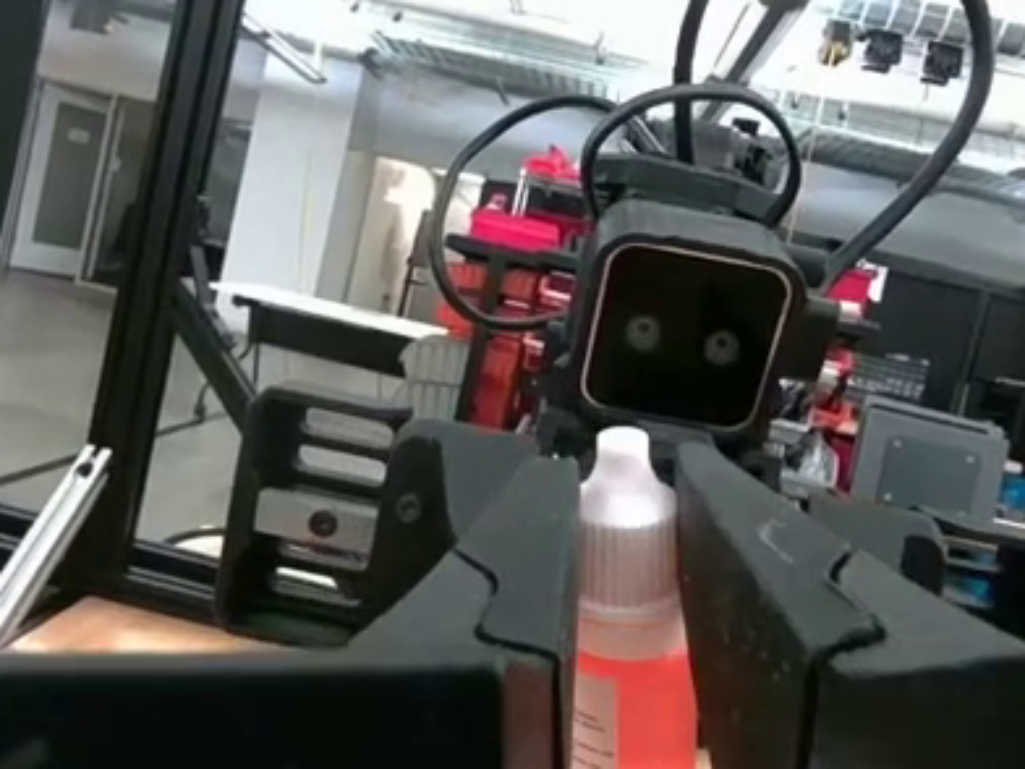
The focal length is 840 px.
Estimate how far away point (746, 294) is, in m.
0.195
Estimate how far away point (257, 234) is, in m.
5.000
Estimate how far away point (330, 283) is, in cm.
499.1
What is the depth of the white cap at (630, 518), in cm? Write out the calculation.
Actual size ≈ 2.3 cm
Edge pixels: (630, 427), (630, 618)
Size in the image = 618 - 427 = 191 px
Distance from the camera = focal length * actual size / size in the image = 840 * 2.3 / 191 = 10.1 cm
